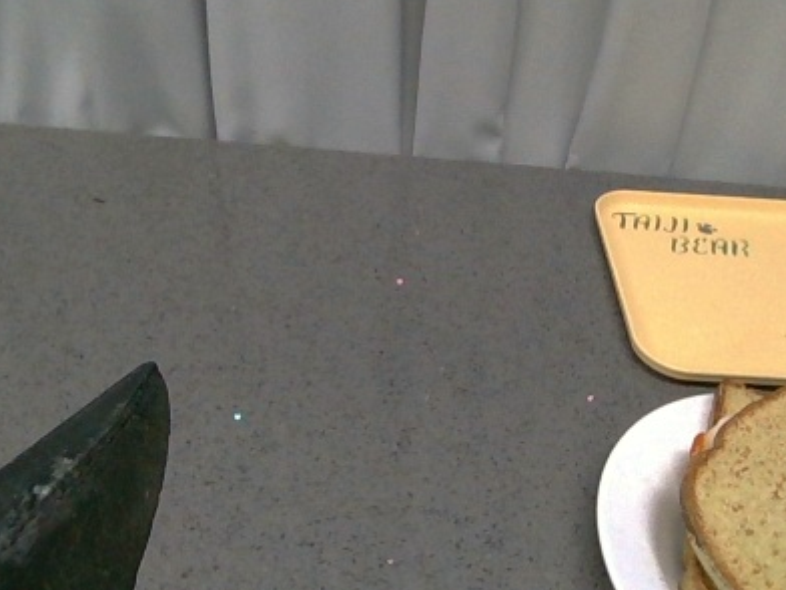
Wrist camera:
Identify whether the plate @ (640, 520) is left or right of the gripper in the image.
Right, as far as I can tell.
